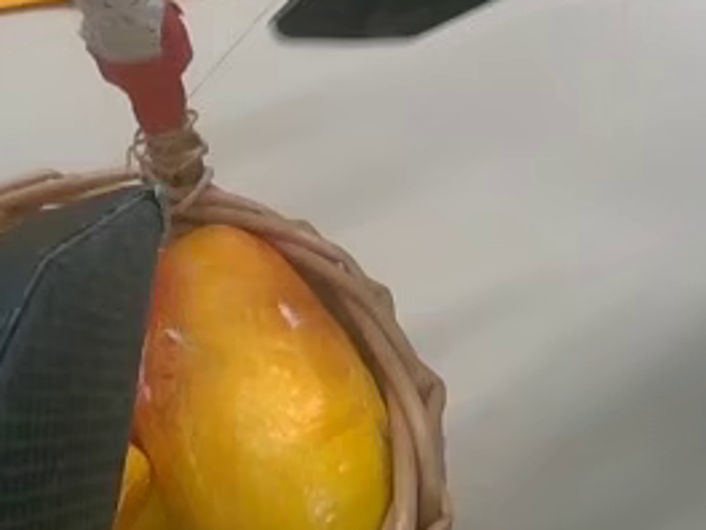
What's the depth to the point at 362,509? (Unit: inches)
About 8.4 inches
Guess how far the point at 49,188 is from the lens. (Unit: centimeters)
About 30.4 centimeters
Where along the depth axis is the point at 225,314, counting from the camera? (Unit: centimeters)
About 24.9 centimeters
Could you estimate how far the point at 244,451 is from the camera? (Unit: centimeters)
About 22.1 centimeters
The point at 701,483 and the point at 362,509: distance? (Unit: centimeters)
About 15.3 centimeters
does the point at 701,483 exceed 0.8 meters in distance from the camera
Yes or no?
No
